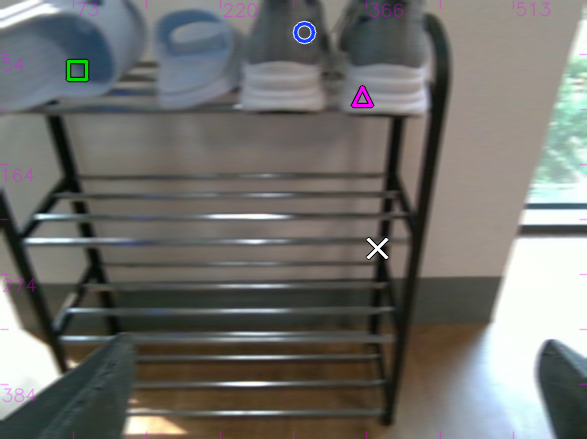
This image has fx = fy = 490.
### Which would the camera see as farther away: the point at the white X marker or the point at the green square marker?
the point at the white X marker

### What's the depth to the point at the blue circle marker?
about 477 millimeters

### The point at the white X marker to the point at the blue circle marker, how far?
about 452 millimeters

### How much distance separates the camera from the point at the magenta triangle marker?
about 502 millimeters

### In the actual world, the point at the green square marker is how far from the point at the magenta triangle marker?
about 290 millimeters

